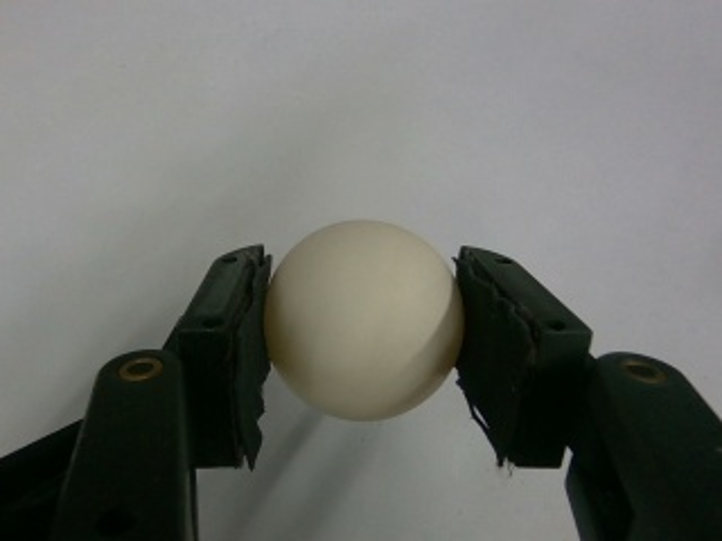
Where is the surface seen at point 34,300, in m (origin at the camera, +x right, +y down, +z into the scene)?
(-0.102, 0.009, 0.143)

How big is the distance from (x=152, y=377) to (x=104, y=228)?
10.9 cm

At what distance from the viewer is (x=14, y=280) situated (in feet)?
0.47

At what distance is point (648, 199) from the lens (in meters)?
0.20

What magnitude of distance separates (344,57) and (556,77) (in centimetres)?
9.0

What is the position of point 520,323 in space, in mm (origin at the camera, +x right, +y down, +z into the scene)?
(23, 8, 74)

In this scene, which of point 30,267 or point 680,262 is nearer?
point 30,267

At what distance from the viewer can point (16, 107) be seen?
168 mm

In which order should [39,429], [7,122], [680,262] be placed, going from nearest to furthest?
1. [39,429]
2. [7,122]
3. [680,262]

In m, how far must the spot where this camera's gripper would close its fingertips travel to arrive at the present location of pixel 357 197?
0.07

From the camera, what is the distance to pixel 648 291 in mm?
181

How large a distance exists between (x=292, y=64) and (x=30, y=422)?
157 mm

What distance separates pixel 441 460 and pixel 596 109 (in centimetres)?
15.7

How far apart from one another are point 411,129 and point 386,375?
13.4 centimetres

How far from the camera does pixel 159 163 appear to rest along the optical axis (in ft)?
0.55

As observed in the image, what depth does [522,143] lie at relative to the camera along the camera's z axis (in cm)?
19.8

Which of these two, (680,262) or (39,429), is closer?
(39,429)

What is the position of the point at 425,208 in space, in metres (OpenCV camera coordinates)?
(0.023, -0.022, 0.179)

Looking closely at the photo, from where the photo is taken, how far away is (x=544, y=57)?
21.8cm

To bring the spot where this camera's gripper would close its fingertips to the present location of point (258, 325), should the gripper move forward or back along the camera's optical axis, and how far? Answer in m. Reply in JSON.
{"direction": "back", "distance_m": 0.025}

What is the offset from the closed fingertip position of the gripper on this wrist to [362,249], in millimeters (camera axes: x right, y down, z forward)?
(1, -11, -38)

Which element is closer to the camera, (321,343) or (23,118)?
(321,343)

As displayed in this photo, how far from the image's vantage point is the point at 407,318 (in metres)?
0.07

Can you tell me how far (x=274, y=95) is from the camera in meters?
0.19

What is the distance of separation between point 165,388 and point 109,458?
0.01 m

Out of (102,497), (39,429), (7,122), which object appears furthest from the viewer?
(7,122)

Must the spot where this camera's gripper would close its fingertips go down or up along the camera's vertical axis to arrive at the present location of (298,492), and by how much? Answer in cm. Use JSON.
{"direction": "down", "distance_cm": 5.5}
